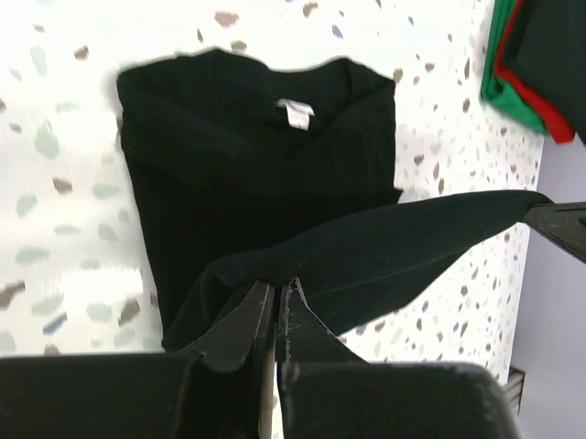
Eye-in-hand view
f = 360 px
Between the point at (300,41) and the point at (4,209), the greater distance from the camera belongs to the point at (300,41).
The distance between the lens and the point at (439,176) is 458 millimetres.
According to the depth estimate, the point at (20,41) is 205 millimetres from the camera.
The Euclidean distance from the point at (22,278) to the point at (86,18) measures 168 millimetres.
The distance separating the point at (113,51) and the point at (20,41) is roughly 49 millimetres.
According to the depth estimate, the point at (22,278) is 223 millimetres from the camera.
